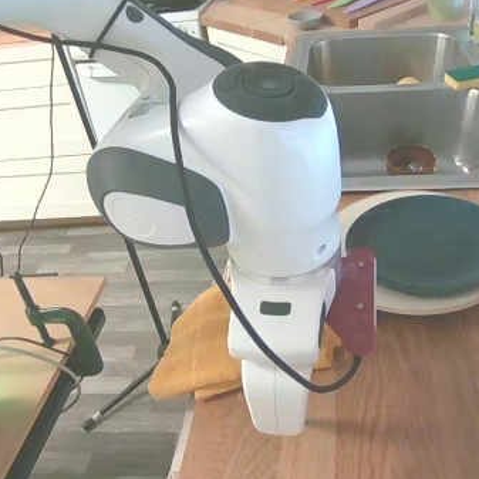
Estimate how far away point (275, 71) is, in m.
0.351
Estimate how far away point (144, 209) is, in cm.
36.2
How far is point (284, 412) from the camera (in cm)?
39.8
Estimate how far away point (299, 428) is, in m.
0.407
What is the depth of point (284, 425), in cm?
40.6
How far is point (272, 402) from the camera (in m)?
0.394
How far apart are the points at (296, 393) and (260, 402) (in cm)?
2.9
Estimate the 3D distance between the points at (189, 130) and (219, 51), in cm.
13.3
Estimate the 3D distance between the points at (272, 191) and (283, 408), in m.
0.166
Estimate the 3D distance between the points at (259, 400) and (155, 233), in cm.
14.1
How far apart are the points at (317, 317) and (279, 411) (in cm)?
7.7
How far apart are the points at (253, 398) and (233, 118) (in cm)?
20.5
